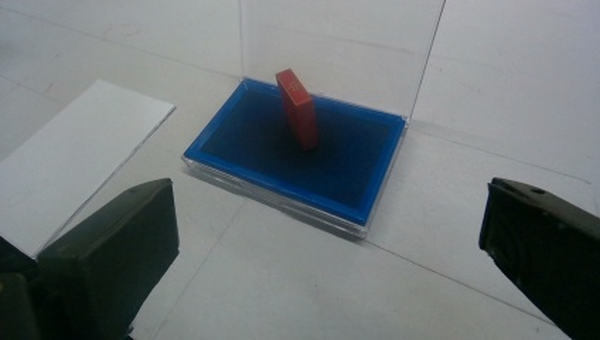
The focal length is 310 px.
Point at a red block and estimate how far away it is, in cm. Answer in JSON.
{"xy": [299, 106], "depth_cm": 17.0}
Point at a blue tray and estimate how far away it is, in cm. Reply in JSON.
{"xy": [321, 182], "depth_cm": 19.0}
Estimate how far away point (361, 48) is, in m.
0.210
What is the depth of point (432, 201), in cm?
19.0
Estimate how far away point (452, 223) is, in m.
0.181
